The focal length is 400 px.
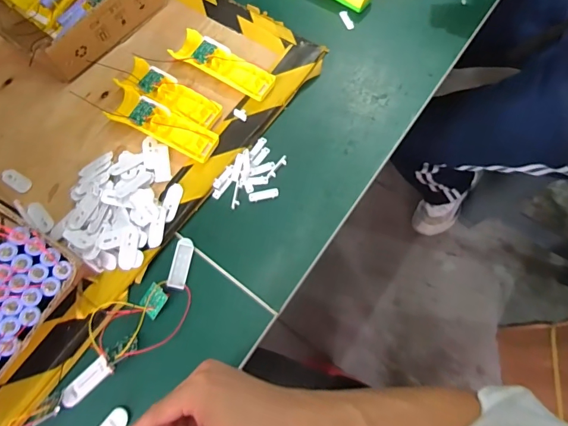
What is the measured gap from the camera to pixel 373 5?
596 mm

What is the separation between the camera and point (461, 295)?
118.8 cm

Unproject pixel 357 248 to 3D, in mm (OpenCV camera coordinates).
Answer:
(223, 98, 1241)

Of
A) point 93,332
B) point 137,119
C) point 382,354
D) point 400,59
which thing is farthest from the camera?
point 382,354

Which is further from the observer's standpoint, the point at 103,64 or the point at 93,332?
the point at 103,64

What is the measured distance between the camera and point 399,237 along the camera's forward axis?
123.7 cm

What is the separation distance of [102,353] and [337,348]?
2.649 ft

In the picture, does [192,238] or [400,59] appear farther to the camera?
[400,59]

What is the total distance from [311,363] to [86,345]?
2.418ft

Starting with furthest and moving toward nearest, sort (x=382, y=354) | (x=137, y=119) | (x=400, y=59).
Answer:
(x=382, y=354)
(x=400, y=59)
(x=137, y=119)

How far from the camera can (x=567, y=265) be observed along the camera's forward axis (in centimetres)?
115.9

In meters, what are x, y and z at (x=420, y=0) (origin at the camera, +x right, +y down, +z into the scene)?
(0.217, -0.338, 0.592)

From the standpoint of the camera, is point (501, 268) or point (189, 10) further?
point (501, 268)

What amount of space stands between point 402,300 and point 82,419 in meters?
0.930

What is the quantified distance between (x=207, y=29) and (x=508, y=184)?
94.0 cm

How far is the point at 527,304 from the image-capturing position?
115.3 cm

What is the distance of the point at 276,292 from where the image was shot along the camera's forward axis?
1.572 feet

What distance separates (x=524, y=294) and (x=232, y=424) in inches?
42.82

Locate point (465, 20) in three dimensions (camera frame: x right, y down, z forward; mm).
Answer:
(277, -296, 575)

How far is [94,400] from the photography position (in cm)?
45.2

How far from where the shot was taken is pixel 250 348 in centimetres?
46.2

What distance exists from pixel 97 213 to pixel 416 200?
3.268 ft

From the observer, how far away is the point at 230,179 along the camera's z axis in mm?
513
